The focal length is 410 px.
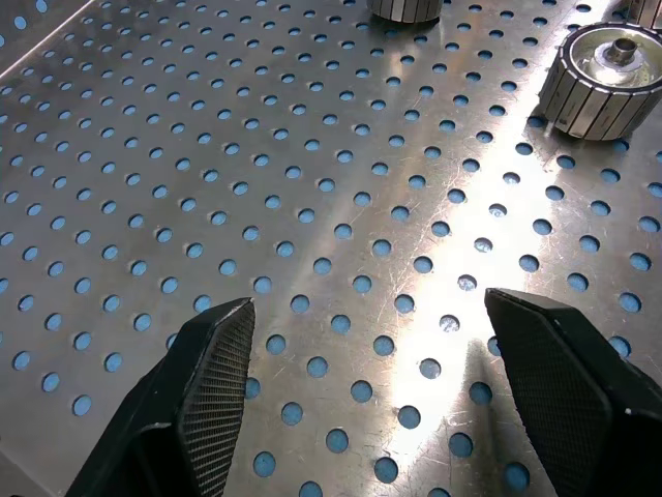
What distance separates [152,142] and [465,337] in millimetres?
145

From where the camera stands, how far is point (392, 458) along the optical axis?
105 millimetres

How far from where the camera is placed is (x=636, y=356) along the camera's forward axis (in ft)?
0.362

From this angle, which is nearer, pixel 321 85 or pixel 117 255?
pixel 117 255

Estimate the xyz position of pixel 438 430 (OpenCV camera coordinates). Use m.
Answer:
(0.028, 0.047, 0.107)

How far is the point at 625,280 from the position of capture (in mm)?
120

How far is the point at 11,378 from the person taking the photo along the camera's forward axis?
0.128 meters

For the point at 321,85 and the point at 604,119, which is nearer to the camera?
the point at 604,119

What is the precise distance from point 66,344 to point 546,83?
0.191 meters

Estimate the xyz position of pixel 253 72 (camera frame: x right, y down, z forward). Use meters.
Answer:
(-0.035, -0.082, 0.182)

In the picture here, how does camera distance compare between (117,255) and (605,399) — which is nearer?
(605,399)

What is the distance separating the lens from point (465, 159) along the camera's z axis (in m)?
0.147

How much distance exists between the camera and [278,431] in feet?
0.365

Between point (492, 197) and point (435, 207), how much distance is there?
0.065ft

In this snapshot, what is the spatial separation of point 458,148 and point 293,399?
0.105 meters

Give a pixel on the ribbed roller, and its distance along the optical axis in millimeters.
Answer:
(601,81), 130 millimeters

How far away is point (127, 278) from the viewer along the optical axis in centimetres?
14.1

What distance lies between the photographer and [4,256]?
0.497ft
